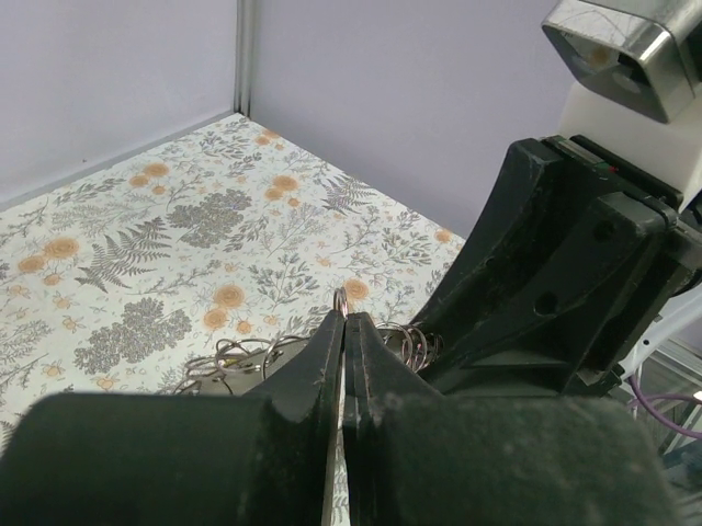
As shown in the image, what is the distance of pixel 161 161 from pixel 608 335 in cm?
75.7

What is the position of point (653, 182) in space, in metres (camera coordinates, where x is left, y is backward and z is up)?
(-0.106, -0.149, 0.031)

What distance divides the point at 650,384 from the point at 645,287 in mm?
636

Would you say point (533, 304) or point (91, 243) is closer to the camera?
point (533, 304)

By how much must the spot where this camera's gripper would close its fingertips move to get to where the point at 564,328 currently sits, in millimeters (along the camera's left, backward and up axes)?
(-92, -29, -6)

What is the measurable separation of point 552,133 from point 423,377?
610 millimetres

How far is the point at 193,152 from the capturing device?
2.573 feet

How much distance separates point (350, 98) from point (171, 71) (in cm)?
32.5

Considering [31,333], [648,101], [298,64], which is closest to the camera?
[648,101]

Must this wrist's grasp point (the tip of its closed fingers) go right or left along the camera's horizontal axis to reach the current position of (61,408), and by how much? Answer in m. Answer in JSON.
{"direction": "left", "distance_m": 0.019}

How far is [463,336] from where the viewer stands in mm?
183

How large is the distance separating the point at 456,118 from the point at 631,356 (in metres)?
0.467

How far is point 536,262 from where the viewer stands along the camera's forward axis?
0.181 meters

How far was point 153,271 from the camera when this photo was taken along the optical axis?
585mm

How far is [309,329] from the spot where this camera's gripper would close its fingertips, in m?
0.435

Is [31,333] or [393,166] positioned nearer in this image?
[31,333]

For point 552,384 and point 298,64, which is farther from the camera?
point 298,64

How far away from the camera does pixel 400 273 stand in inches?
27.09

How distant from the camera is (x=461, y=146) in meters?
0.747

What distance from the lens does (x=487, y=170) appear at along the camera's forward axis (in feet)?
2.443

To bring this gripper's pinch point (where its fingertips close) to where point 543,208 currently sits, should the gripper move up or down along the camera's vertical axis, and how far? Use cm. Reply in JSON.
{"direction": "up", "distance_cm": 4.3}

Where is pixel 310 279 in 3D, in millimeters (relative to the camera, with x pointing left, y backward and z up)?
(64, -637, -17)

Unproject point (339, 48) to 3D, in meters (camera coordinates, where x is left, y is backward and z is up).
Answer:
(0.026, -0.769, 0.400)

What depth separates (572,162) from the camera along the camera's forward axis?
0.524 ft

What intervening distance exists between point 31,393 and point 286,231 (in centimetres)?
39.2

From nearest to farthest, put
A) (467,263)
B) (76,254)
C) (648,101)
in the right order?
(648,101), (467,263), (76,254)

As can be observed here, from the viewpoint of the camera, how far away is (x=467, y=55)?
2.171 ft
